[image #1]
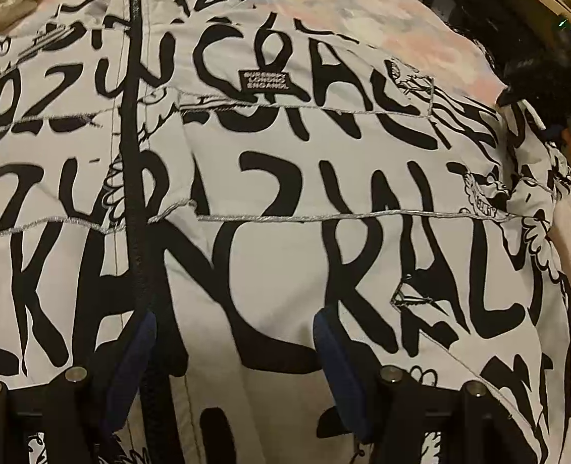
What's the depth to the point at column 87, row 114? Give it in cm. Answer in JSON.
{"answer_cm": 21.0}
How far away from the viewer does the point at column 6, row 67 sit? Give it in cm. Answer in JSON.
{"answer_cm": 20.4}
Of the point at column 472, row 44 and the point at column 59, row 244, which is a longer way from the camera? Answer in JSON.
{"answer": "point at column 472, row 44"}
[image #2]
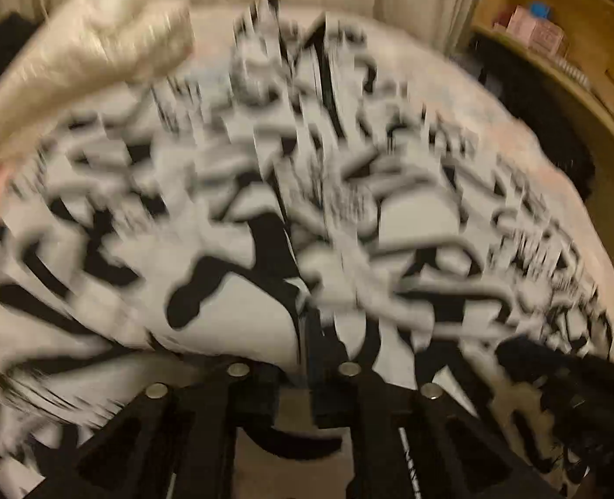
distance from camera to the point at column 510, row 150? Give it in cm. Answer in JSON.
{"answer_cm": 44.9}
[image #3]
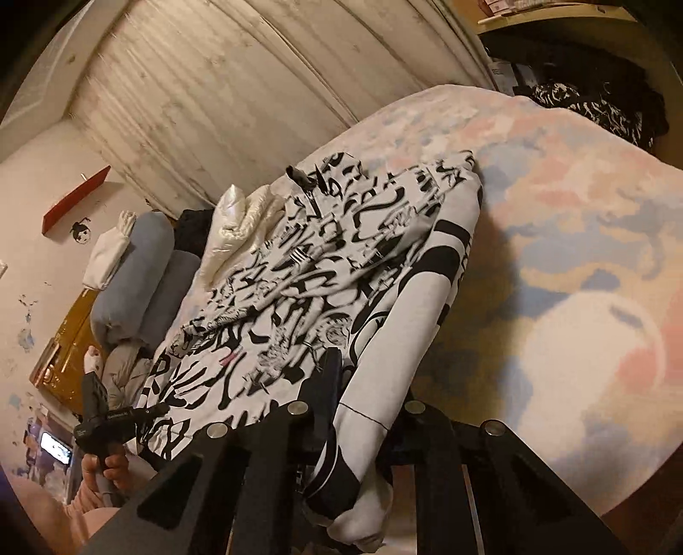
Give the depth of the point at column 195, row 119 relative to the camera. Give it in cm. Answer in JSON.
{"answer_cm": 141.1}
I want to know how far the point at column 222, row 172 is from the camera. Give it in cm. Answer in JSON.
{"answer_cm": 173.7}
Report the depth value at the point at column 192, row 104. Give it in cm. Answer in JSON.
{"answer_cm": 131.8}
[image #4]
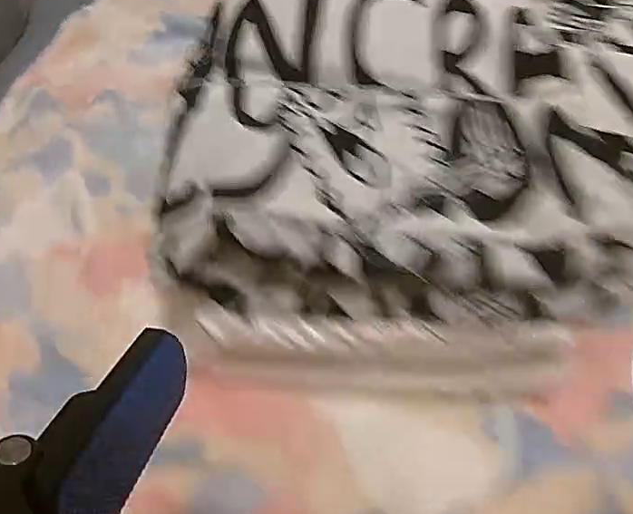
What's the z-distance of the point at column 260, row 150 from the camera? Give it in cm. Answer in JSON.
{"answer_cm": 31.3}
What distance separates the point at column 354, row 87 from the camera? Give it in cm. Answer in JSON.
{"answer_cm": 33.7}
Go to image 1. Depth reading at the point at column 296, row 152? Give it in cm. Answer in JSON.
{"answer_cm": 22.9}
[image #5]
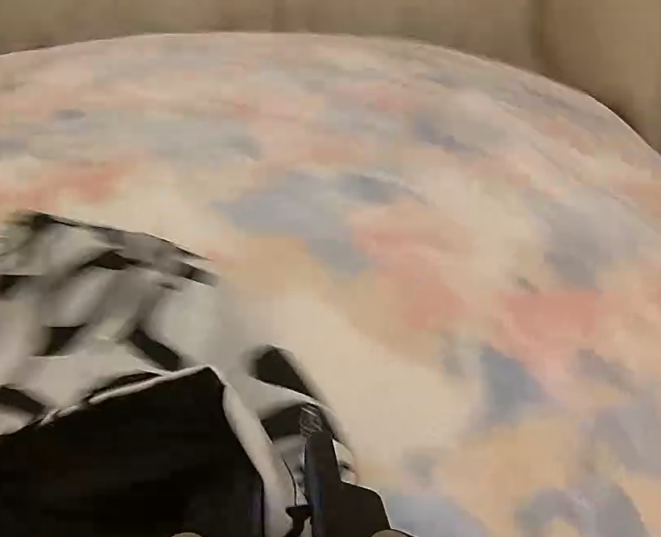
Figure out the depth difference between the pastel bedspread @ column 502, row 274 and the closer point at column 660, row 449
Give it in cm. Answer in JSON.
{"answer_cm": 10.1}
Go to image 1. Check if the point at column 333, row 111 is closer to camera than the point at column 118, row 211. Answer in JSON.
{"answer": false}
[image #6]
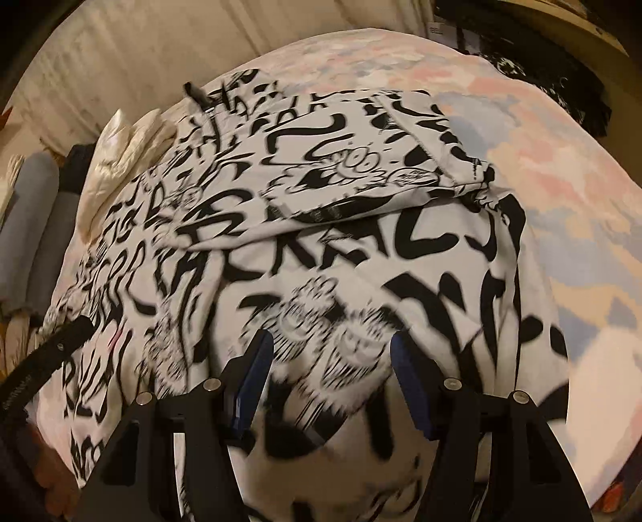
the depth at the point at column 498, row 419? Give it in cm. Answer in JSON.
{"answer_cm": 5.4}
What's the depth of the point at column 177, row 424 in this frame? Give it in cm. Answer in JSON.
{"answer_cm": 5.6}
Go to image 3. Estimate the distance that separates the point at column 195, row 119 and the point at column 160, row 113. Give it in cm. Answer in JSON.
{"answer_cm": 35.4}
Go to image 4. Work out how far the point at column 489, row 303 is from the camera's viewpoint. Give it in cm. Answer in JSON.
{"answer_cm": 31.4}
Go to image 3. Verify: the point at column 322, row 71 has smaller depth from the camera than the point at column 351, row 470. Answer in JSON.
{"answer": false}
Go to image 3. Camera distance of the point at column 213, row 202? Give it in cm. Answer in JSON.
{"answer_cm": 190.1}
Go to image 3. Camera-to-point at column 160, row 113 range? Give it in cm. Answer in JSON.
{"answer_cm": 130.2}
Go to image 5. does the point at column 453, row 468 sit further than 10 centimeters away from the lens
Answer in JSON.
{"answer": true}
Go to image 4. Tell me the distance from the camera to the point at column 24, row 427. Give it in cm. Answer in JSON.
{"answer_cm": 37.2}
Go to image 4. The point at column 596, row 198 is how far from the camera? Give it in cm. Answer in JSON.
{"answer_cm": 29.9}
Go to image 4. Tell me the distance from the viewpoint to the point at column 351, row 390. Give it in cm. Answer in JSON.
{"answer_cm": 40.6}
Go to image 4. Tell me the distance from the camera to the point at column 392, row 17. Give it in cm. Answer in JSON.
{"answer_cm": 34.5}
